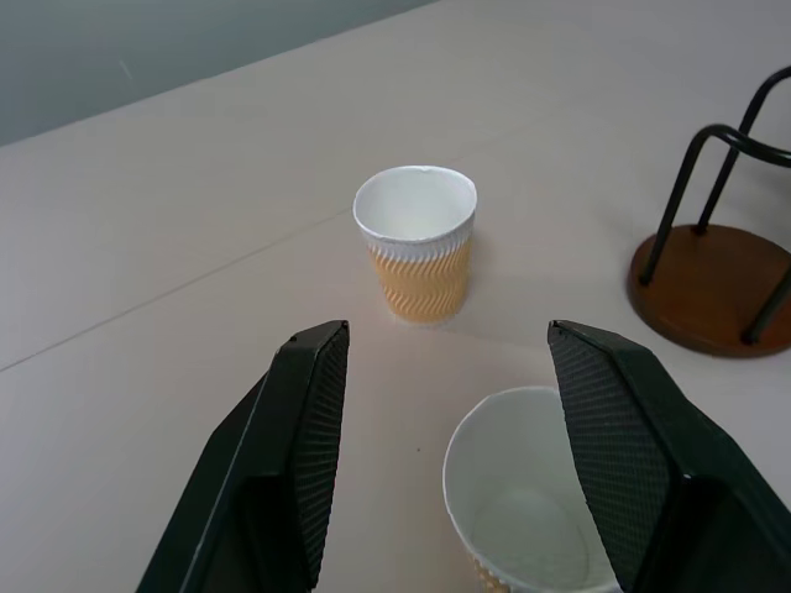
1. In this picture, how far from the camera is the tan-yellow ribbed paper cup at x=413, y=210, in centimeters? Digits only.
31.6
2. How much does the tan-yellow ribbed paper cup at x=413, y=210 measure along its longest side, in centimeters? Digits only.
9.7
